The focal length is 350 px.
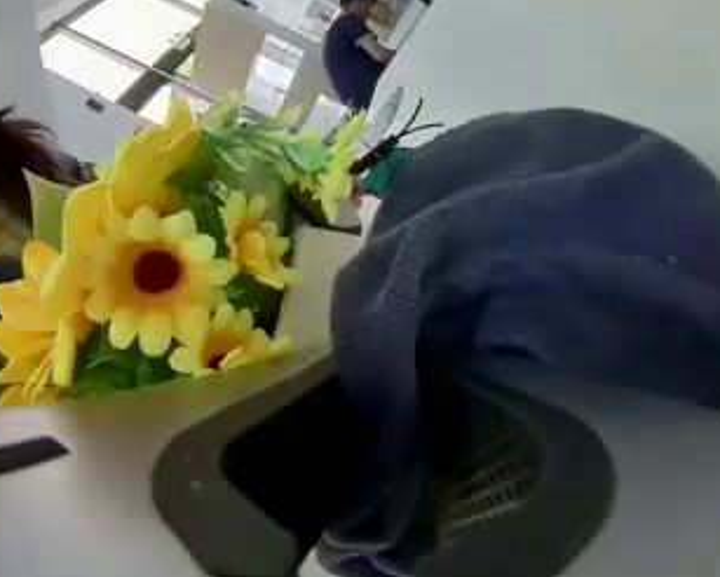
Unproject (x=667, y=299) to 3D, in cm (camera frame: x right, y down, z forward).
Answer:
(8.6, 0.9, 8.3)

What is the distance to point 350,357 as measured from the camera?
0.309 feet

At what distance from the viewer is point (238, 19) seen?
2.498 metres

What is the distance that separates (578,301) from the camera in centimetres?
9.2

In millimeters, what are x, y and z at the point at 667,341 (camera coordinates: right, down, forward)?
(89, 22, 87)

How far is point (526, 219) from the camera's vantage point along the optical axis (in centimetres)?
9.1

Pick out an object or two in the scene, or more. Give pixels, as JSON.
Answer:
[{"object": "dark blue cloth", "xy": [589, 261]}]

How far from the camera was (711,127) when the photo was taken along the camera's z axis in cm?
7.8

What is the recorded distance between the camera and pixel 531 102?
0.555 ft

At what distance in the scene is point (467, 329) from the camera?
101 mm

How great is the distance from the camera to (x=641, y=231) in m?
0.089
